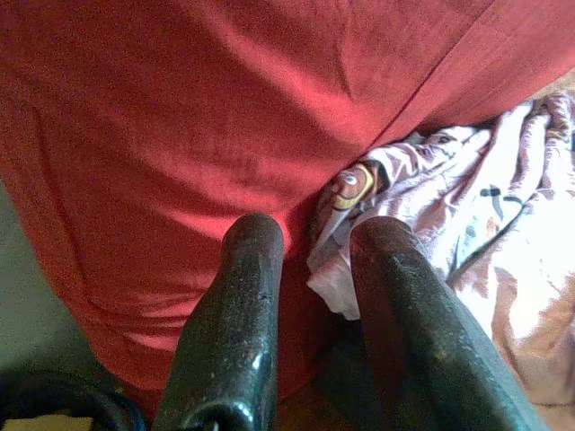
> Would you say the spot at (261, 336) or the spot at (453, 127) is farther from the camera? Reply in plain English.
From the camera's viewpoint, the farther of the spot at (261, 336) and the spot at (453, 127) is the spot at (453, 127).
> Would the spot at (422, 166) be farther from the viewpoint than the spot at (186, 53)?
Yes.
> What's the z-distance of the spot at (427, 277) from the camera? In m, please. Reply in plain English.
The range from the camera to the spot at (427, 277) is 0.069 meters.
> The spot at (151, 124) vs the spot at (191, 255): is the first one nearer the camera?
Yes.
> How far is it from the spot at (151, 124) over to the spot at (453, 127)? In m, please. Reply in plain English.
The real-world distance between the spot at (151, 124) and the spot at (453, 127) is approximately 0.457 meters.
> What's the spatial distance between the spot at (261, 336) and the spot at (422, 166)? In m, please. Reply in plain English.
Taking depth into account, the spot at (261, 336) and the spot at (422, 166) are 0.438 meters apart.
